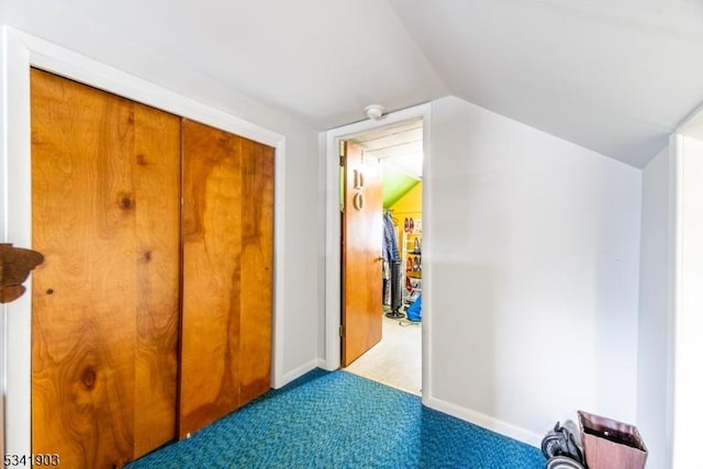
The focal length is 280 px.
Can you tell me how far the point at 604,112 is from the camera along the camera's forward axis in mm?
1056

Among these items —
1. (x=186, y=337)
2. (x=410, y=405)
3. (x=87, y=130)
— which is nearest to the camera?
(x=87, y=130)

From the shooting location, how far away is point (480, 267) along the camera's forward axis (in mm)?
1758

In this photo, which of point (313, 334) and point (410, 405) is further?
point (313, 334)

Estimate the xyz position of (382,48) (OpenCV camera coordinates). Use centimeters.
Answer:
(15, -91, 137)

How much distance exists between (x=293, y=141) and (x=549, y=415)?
2.43 meters

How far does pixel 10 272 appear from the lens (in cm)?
104

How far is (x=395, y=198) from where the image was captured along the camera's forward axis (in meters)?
4.79

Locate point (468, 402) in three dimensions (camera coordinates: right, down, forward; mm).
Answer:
(746, 1071, 1793)

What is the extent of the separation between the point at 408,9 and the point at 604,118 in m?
0.87

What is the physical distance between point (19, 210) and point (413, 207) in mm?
4489

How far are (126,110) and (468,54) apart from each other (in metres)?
1.62

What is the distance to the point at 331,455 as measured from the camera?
1513mm

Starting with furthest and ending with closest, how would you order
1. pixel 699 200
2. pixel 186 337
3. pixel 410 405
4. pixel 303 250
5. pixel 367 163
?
pixel 367 163 > pixel 303 250 > pixel 410 405 > pixel 186 337 > pixel 699 200

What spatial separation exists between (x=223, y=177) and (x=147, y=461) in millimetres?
1587

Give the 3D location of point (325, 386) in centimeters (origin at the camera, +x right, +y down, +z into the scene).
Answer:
(-20, 118, 218)

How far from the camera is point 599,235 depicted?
1.44 m

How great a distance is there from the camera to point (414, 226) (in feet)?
16.1

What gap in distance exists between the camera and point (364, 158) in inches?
110

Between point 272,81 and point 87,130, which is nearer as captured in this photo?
point 87,130

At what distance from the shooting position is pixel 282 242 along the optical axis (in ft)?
7.07

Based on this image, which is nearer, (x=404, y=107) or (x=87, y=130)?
(x=87, y=130)

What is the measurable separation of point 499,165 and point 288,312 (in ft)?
5.96
